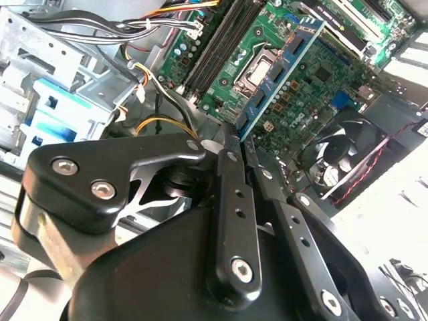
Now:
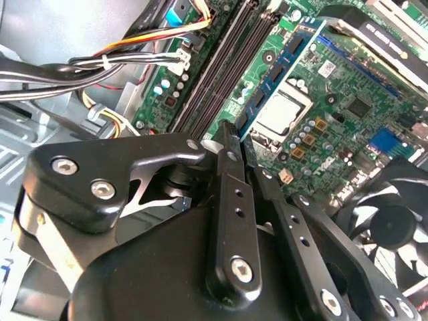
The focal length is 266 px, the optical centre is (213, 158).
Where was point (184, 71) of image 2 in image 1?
[198, 37]
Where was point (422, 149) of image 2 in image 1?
[365, 105]
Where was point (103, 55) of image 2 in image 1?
[147, 18]
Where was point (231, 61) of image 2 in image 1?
[231, 33]
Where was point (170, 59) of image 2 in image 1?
[189, 26]
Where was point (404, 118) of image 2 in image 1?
[355, 83]
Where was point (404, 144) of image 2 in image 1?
[355, 103]
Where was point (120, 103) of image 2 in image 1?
[147, 62]
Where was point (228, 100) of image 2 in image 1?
[227, 63]
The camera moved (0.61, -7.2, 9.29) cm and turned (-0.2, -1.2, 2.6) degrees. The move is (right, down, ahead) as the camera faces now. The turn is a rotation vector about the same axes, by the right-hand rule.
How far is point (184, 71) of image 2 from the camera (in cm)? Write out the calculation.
Match in image 1: (198, 37)
Lens distortion: small
Without the rotation = (198, 37) rotated by (0.2, 1.2, -2.6) degrees = (198, 37)
Parallax in y = 37 - 71 = -34 px
Pixels from centre = 37 - 158 = -121 px
Depth = (focal length * move down - pixels from centre * move ahead) / parallax = (266 * (-7.2) - (-121) * 9.29) / (-34) = (-1915.2 - (-1124.09)) / (-34) = -791.11 / (-34) = 23.3 cm
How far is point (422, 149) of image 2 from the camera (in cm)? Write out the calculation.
Match in image 1: (365, 105)
Lens distortion: small
Without the rotation = (365, 105) rotated by (0.2, 1.2, -2.6) degrees = (370, 96)
Parallax in y = 96 - 149 = -53 px
Pixels from centre = 96 - 158 = -62 px
Depth = (focal length * move down - pixels from centre * move ahead) / parallax = (266 * (-7.2) - (-62) * 9.29) / (-53) = (-1915.2 - (-575.98)) / (-53) = -1339.22 / (-53) = 25.3 cm
